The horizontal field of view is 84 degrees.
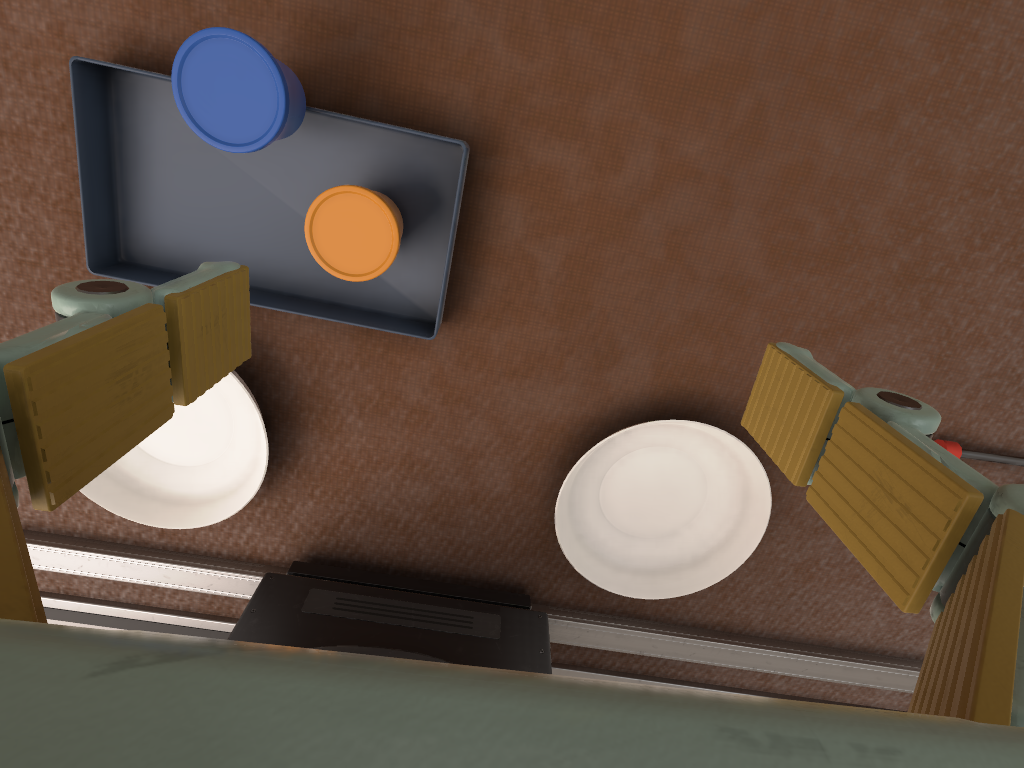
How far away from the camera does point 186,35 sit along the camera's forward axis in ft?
1.789

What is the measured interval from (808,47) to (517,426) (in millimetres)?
492

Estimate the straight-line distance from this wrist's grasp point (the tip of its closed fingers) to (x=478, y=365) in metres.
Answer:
0.478

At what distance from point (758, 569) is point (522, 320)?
48.5 cm

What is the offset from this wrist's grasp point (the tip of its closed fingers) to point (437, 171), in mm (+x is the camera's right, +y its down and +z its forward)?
(-75, -206, 389)

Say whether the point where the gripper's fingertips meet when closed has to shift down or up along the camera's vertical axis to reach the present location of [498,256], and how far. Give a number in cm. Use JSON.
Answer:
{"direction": "up", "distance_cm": 12.7}

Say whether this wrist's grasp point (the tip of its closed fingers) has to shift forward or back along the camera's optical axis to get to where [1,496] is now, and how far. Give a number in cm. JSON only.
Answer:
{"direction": "back", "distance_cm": 12.7}

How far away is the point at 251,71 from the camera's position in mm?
444

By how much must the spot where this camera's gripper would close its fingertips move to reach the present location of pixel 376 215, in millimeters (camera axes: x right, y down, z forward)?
(-124, -143, 330)

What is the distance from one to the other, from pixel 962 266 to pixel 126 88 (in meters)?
0.888

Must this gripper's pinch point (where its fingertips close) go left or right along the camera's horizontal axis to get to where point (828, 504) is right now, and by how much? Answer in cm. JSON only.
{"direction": "right", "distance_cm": 8.7}

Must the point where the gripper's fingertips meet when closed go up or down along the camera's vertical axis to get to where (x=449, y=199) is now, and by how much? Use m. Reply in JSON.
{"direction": "up", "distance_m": 0.181}

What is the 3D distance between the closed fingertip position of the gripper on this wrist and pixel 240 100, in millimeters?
391

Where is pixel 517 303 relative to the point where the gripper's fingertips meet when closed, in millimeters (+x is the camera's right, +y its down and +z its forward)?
(7, -78, 446)

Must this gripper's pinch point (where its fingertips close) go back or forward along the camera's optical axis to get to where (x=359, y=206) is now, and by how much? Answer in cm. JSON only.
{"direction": "forward", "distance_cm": 32.7}

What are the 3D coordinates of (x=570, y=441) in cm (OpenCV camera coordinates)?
(7.3, 7.2, 71.5)

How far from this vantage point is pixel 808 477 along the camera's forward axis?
17.1cm

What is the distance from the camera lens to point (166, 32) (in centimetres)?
54.4

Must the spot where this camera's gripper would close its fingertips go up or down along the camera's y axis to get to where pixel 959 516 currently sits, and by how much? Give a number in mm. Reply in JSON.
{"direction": "down", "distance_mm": 39}

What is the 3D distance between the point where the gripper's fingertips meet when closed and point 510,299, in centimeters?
45.2
